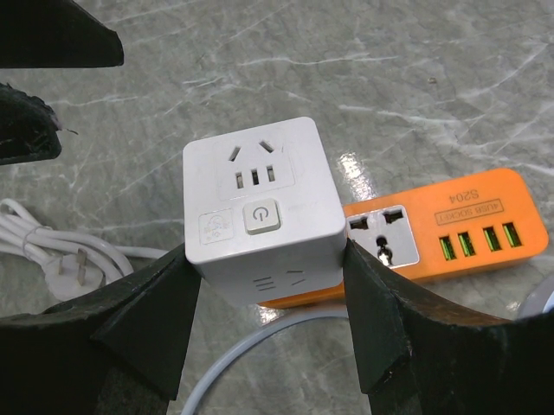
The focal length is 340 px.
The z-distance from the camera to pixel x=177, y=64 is three hundred twenty-one millimetres.
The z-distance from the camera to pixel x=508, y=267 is one hundred ninety-two millimetres.
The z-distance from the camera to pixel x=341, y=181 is two hundred thirty-eight millimetres.
